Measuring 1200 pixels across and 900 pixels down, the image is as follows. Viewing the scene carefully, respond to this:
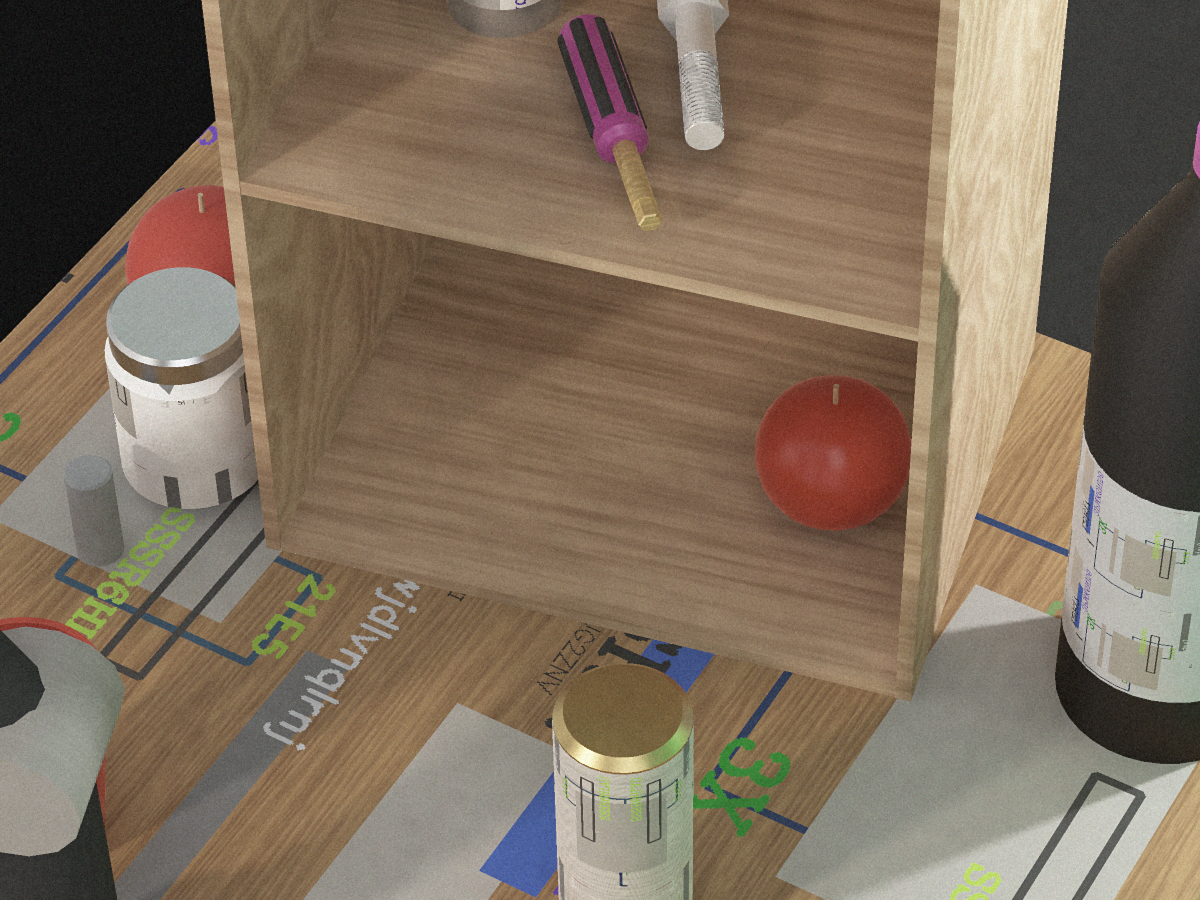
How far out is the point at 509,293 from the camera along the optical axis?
1.76 m

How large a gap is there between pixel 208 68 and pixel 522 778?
1.62m

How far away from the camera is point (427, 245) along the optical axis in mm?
1782

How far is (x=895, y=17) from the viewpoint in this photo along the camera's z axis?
5.148 ft

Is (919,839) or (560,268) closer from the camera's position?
(919,839)

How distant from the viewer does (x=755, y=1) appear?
157.7cm

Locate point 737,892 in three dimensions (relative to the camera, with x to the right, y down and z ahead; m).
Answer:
(0.055, 0.178, 1.538)

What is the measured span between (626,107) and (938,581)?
25.3cm

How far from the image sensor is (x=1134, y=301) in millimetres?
1420

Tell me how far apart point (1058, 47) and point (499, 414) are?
304mm

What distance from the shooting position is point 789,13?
5.157 feet

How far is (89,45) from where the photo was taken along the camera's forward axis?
9.621ft

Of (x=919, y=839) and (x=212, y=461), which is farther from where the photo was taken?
(x=212, y=461)

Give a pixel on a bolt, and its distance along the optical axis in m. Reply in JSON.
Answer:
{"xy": [697, 66], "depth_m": 1.521}

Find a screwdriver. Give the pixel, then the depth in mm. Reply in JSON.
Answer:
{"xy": [609, 107], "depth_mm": 1501}

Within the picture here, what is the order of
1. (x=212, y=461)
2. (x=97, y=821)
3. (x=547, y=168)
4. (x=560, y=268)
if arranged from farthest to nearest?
(x=560, y=268), (x=212, y=461), (x=547, y=168), (x=97, y=821)

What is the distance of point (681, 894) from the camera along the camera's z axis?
149.0cm

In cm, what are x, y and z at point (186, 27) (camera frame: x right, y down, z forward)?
(-33.0, -33.8, 305.4)

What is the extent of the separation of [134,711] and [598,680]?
0.844 feet
